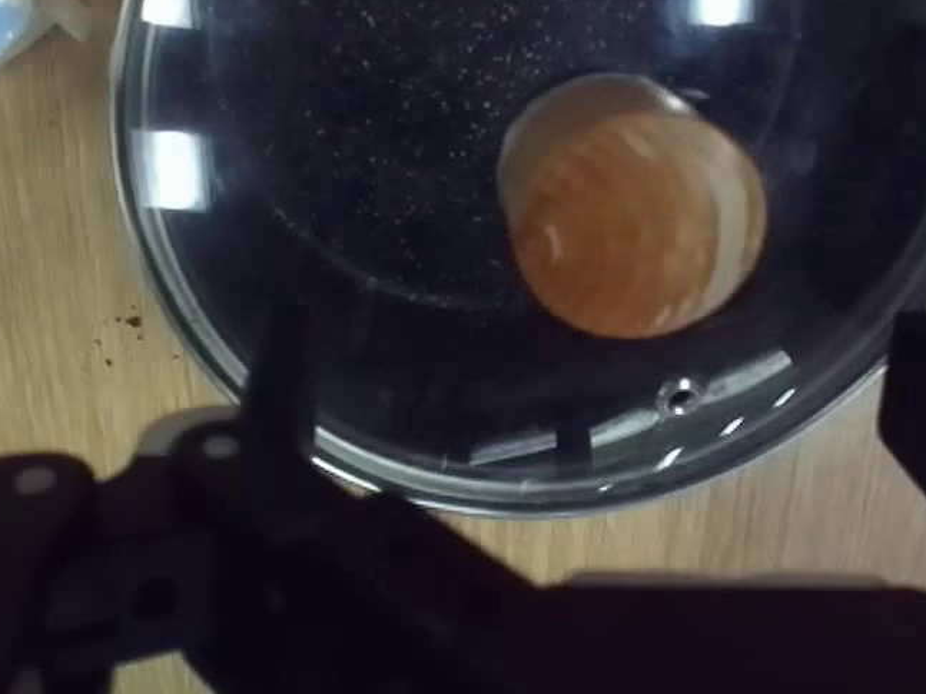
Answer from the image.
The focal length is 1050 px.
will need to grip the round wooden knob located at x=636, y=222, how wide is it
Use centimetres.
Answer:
I'd put it at 4.1cm.
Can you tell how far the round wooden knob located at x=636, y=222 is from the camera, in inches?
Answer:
It's 5.5in away.
